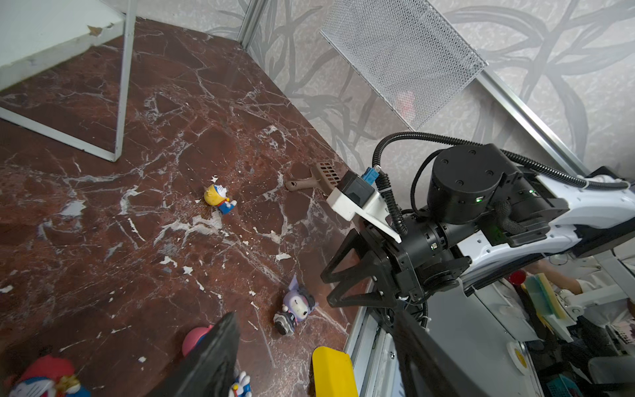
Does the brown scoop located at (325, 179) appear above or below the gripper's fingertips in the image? above
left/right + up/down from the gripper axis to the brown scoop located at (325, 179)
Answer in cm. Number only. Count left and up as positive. [-3, -11]
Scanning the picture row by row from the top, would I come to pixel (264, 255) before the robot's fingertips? yes
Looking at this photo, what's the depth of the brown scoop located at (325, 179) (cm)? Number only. 52
